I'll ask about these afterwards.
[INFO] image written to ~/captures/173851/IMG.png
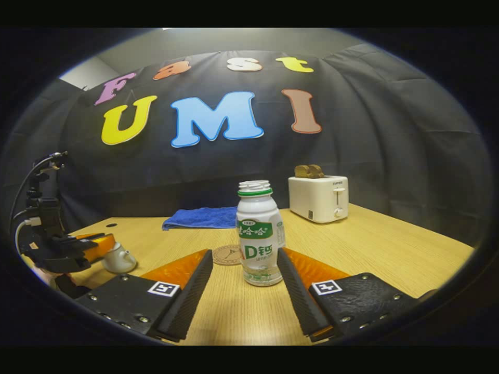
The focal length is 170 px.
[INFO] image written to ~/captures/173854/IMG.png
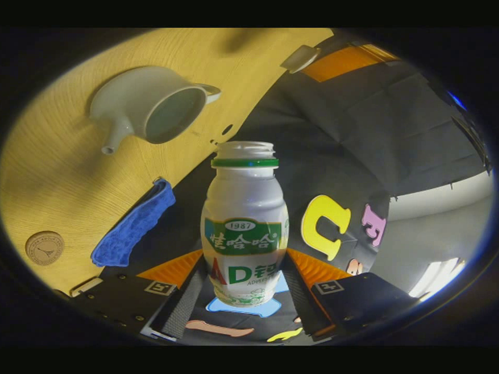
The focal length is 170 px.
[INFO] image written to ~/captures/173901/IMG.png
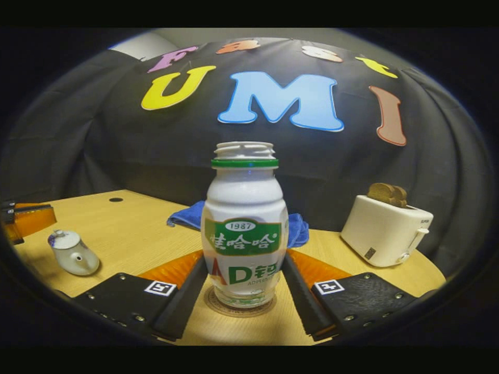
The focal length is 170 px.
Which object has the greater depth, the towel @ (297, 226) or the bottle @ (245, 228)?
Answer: the towel
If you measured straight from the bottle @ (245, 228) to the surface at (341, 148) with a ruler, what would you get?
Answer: I get 441 mm.
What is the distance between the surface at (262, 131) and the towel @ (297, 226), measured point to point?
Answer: approx 301 mm
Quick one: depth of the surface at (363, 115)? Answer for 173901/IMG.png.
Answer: The depth is 387 mm.
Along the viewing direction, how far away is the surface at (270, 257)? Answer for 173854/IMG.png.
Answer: Around 102 mm.
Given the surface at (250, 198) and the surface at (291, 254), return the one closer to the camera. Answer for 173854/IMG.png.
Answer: The surface at (250, 198), by the look of it.
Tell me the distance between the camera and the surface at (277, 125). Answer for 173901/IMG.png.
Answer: About 450 mm.
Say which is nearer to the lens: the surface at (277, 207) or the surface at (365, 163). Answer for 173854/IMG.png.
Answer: Closer: the surface at (277, 207)
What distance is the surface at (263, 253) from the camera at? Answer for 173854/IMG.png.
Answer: 100 mm.
